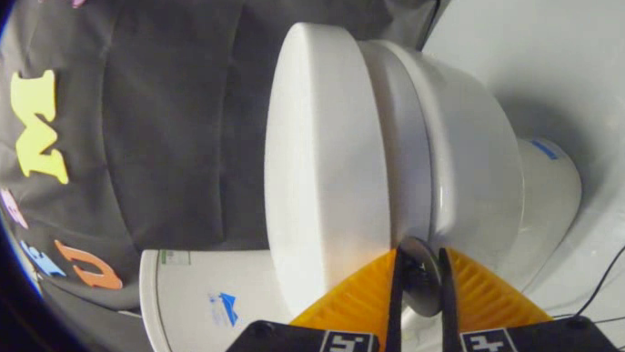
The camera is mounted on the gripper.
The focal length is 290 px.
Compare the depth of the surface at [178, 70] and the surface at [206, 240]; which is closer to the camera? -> The surface at [178, 70]
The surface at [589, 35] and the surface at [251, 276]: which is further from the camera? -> The surface at [251, 276]
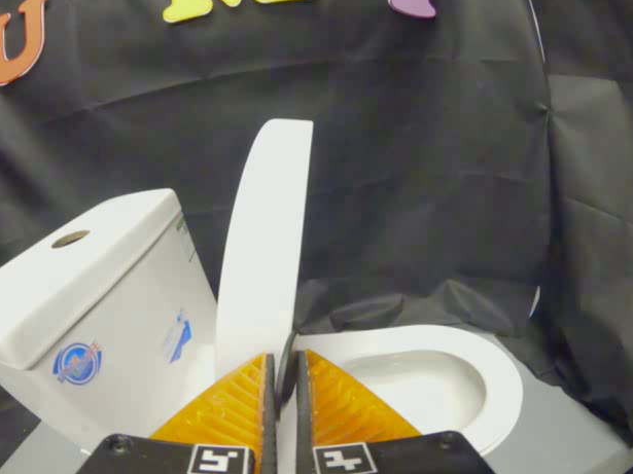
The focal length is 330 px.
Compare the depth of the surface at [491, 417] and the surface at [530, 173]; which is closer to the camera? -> The surface at [491, 417]
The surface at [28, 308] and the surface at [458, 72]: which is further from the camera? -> The surface at [458, 72]
